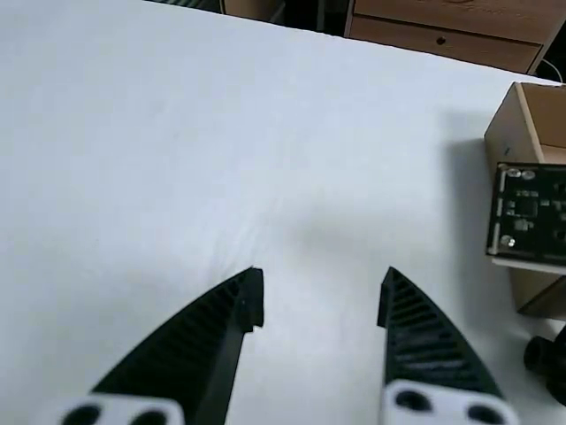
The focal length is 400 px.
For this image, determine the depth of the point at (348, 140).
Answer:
Looks like 29.5 cm.
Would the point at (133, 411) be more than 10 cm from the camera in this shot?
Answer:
no
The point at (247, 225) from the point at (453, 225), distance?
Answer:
Just about 13.2 cm.
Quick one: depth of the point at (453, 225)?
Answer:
About 25.9 cm from the camera.
